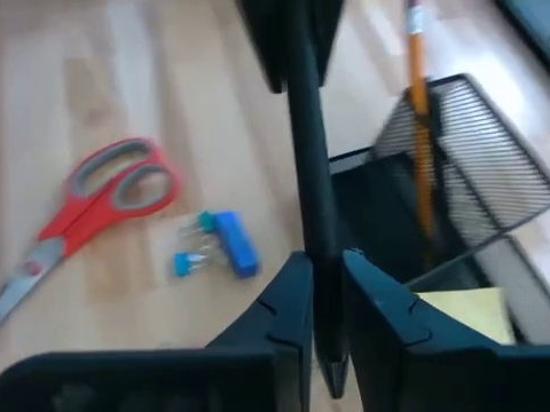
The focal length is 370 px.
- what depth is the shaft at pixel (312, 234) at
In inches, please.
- Roughly 4.1 in.
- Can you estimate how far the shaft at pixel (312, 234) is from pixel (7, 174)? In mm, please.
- Around 267 mm.
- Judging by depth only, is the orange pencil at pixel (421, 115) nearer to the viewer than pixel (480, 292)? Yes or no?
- yes
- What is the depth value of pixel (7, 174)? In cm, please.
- The depth is 27.6 cm.
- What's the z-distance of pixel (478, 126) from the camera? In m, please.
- 0.242 m, roughly.
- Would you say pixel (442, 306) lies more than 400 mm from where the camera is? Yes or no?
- no
